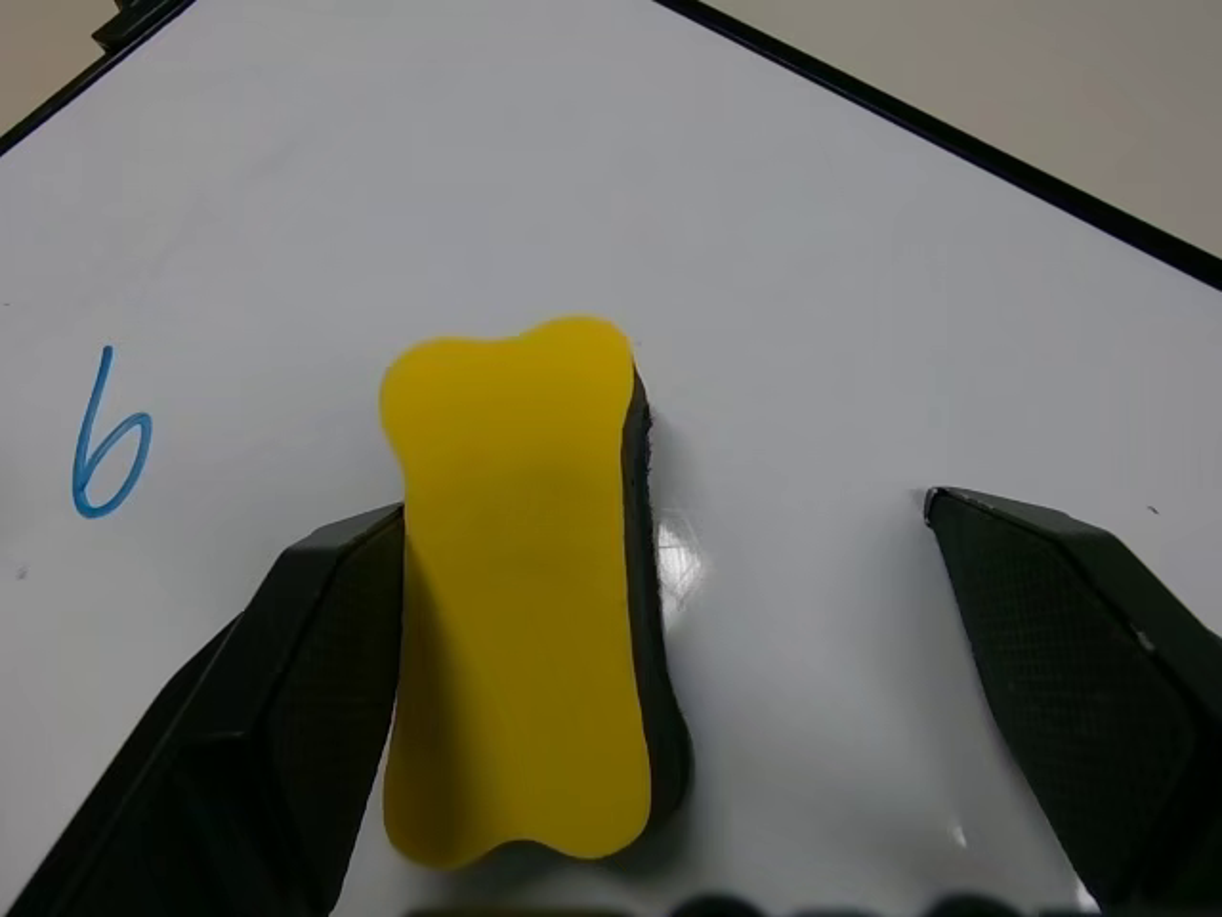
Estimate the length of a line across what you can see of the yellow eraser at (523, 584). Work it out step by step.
Physical span ≈ 6.4 cm
Edge pixels: (507, 339), (540, 843)
Apparent span = sqrt((540 - 507)^2 + (843 - 339)^2) = 505 px
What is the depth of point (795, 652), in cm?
10.4
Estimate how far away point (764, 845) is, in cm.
9.5
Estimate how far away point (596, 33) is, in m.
0.16
